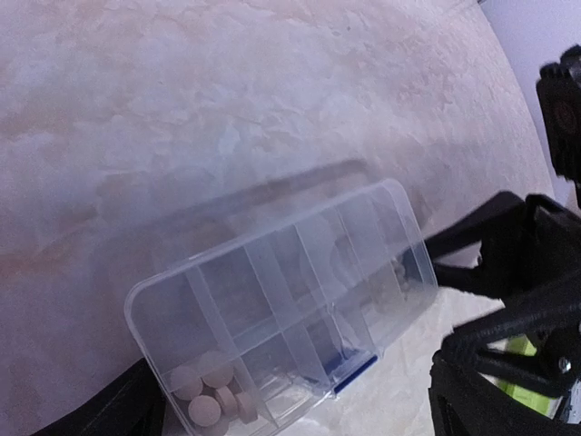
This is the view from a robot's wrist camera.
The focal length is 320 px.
How much further from the lens than the surface at (102, 178) is the surface at (218, 213)?
Options: 21 mm | 72 mm | 136 mm | 39 mm
21 mm

How much further from the lens than the surface at (69, 182) is the surface at (486, 181)?
Options: 83 mm | 149 mm
149 mm

How much further from the lens than the surface at (231, 309) is the surface at (366, 374)?
26 mm

What's the depth of the surface at (184, 12) in this frame?
Options: 128 mm | 14 mm | 30 mm | 61 mm
128 mm

What's the distance between the surface at (366, 374) and the surface at (231, 309)?
Options: 171 mm | 77 mm | 115 mm
77 mm

What's the spatial distance between the surface at (218, 213) and the surface at (184, 12)?
Options: 221 mm | 101 mm
101 mm

